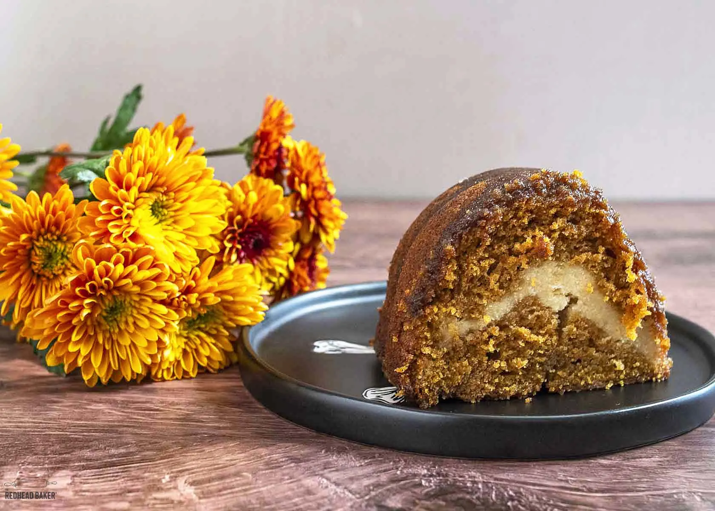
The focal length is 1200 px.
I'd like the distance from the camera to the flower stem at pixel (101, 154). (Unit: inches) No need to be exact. 19 inches
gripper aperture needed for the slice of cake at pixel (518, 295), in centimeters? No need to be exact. 9 centimeters
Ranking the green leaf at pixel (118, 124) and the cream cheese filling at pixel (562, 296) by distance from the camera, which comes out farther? the green leaf
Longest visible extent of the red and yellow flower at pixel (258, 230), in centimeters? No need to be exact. 5 centimeters
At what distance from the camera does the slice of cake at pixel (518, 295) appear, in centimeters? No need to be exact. 41 centimeters
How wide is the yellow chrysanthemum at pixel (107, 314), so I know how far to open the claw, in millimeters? 53 millimeters
